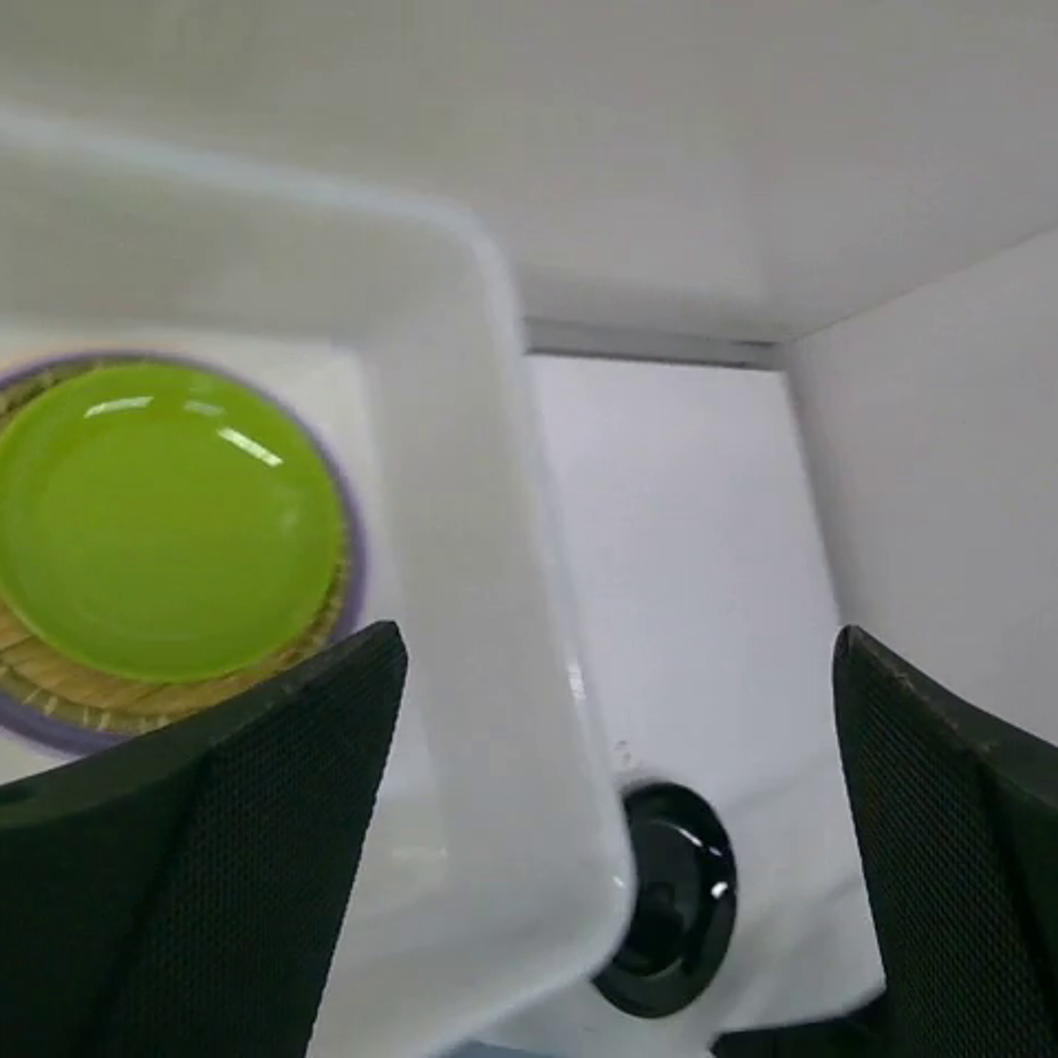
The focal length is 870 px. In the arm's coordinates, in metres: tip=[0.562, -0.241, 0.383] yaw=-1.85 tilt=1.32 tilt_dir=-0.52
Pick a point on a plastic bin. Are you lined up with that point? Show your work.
Plastic bin: at (362, 303)
Spot straight below the gripper: (105, 761)
Offset right in the image ~ 0.068 m
Offset up in the image ~ 0.250 m
Image right, in the arm's axes = (cos(yaw), sin(yaw)) = (cos(-1.85), sin(-1.85)) = (-0.276, -0.961)
Image up, in the arm's axes = (-sin(yaw), cos(yaw)) = (0.961, -0.276)
Move = offset right * image right + offset up * image up = 0.068 * (-0.276, -0.961) + 0.250 * (0.961, -0.276) = (0.221, -0.134) m
Target = tip + move = (0.562, -0.241) + (0.221, -0.134) = (0.783, -0.375) m
Length of the move = sqrt(0.221**2 + (-0.134)**2) = 0.258 m
Lined up (within 0.02 m)? 0.258 >= 0.02, so no
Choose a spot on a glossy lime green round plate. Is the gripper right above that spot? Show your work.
Glossy lime green round plate: at (159, 519)
Spot straight below the gripper: (105, 761)
Offset right in the image ~ -0.007 m (measured in the arm's xy plane; from this camera angle, the point appears right of the landing spot)
Offset up in the image ~ 0.106 m
Image right, in the arm's axes = (cos(yaw), sin(yaw)) = (cos(-1.85), sin(-1.85)) = (-0.276, -0.961)
Image up, in the arm's axes = (-sin(yaw), cos(yaw)) = (0.961, -0.276)
Move = offset right * image right + offset up * image up = -0.007 * (-0.276, -0.961) + 0.106 * (0.961, -0.276) = (0.104, -0.023) m
Target = tip + move = (0.562, -0.241) + (0.104, -0.023) = (0.666, -0.264) m
Length of the move = sqrt(0.104**2 + (-0.023)**2) = 0.107 m
Lined up (within 0.02 m)? 0.107 >= 0.02, so no
